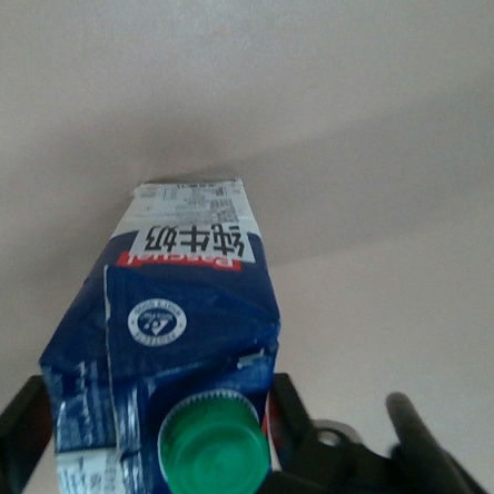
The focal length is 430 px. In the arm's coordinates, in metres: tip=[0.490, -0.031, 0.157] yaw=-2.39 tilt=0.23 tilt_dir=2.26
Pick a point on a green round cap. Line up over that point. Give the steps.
Green round cap: pixel (214, 451)
Going straight down, the gripper lands at: (160, 386)
Gap right in the image ≈ 0.018 m
Gap up in the image ≈ 0.013 m (as if seen from straight overhead; perspective puts the point's pixel below the landing spot)
Image right, in the arm's axes = (cos(yaw), sin(yaw)) = (cos(-2.39), sin(-2.39)) = (-0.731, -0.683)
Image up, in the arm's axes = (-sin(yaw), cos(yaw)) = (0.683, -0.731)
Move = gap right × image right + gap up × image up = 0.018 × (-0.731, -0.683) + 0.013 × (0.683, -0.731) = (-0.004, -0.022) m
Goal = tip + move = (0.490, -0.031) + (-0.004, -0.022) = (0.486, -0.053) m
Distance to move = √((-0.004)² + (-0.022)²) = 0.022 m
Lined up before the move (within 0.02 m)? 0.022 ≥ 0.02, so no
